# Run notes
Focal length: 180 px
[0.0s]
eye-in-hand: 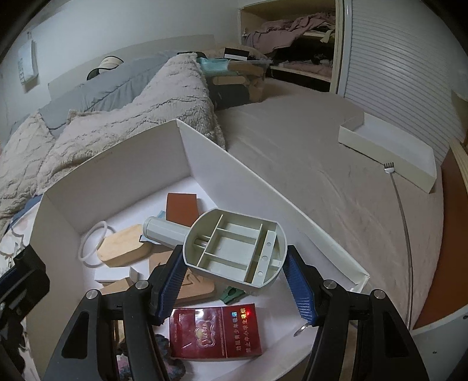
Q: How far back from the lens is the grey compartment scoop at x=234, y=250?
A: 11.2 centimetres
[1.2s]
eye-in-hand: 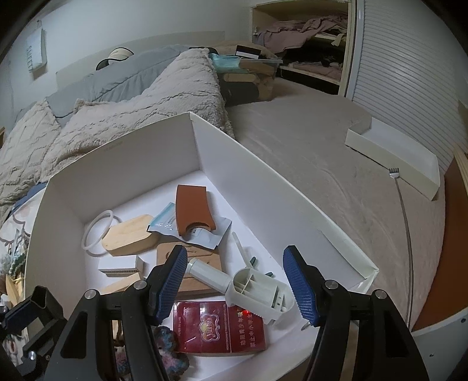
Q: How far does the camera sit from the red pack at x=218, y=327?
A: 13.5 centimetres
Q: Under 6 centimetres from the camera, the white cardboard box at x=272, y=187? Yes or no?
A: no
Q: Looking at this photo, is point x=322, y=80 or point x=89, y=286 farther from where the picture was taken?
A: point x=322, y=80
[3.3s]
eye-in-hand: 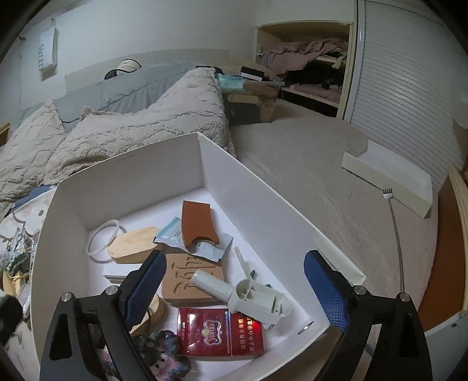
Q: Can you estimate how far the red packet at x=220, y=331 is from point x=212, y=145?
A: 23.7 centimetres
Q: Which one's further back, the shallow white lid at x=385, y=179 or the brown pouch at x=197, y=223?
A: the shallow white lid
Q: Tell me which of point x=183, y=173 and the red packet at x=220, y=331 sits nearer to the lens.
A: the red packet at x=220, y=331
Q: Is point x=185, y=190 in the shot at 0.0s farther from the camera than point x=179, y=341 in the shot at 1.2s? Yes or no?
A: yes
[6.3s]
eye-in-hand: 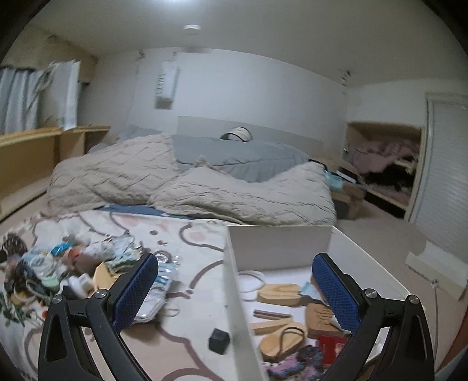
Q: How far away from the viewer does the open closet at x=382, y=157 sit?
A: 95.3 centimetres
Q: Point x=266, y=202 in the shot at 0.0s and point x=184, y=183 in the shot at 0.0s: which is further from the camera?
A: point x=184, y=183 in the shot at 0.0s
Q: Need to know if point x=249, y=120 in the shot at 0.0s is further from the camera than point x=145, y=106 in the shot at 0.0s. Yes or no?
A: yes
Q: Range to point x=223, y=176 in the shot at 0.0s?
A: 20.7 centimetres
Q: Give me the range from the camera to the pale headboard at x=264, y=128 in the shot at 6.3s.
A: 128.7 centimetres
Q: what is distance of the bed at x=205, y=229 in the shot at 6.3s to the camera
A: 51.7 centimetres
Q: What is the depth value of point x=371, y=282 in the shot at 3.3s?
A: 19.7 centimetres
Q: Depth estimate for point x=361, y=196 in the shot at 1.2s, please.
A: 29.4 centimetres
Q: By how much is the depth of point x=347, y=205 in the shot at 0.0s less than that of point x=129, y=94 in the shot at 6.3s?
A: 79.8 centimetres
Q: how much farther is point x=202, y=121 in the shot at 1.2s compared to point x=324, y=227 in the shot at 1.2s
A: 12.2 centimetres
